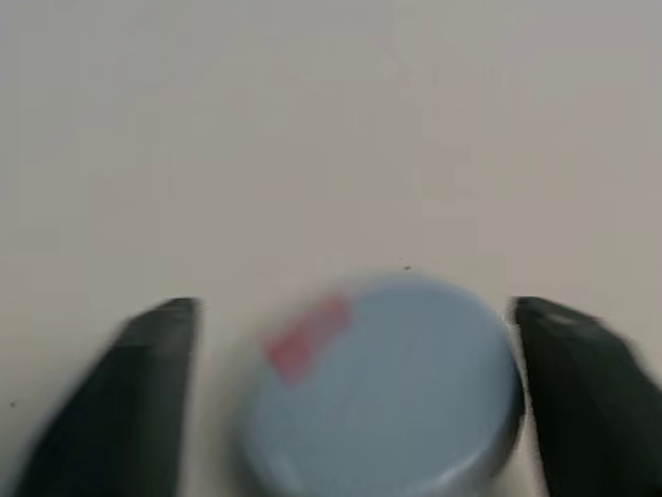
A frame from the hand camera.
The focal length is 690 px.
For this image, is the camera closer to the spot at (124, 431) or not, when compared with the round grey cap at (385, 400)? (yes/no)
yes
